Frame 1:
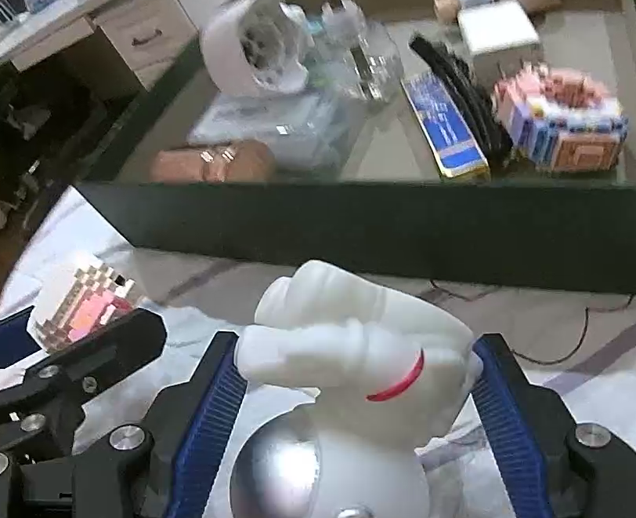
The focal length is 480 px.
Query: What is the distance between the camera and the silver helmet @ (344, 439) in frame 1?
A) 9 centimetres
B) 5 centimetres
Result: A
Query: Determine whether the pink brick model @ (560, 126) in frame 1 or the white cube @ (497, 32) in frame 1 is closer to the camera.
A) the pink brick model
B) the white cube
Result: A
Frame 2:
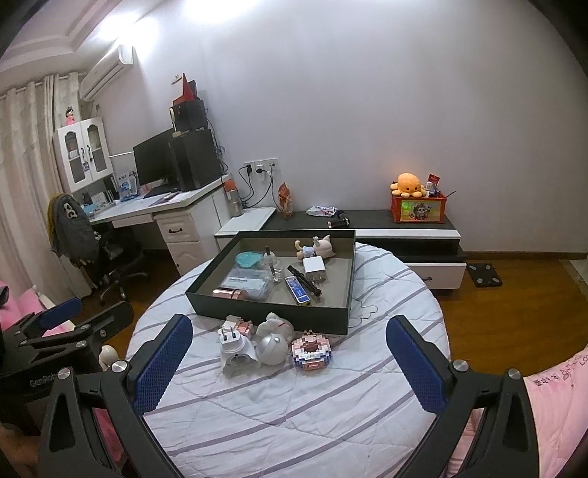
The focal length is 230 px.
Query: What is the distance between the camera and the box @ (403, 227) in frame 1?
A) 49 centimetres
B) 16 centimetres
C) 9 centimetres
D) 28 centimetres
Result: B
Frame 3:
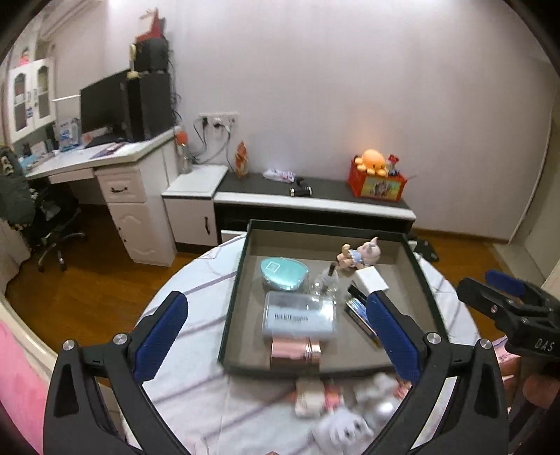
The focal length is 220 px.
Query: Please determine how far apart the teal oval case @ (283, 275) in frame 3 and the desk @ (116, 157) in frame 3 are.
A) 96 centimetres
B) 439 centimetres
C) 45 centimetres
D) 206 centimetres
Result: A
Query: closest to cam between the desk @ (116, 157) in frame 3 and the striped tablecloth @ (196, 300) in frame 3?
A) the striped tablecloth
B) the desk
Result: A
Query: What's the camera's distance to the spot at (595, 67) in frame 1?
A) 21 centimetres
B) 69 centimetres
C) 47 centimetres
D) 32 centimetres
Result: A
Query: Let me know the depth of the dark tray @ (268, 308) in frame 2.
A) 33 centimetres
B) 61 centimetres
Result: A
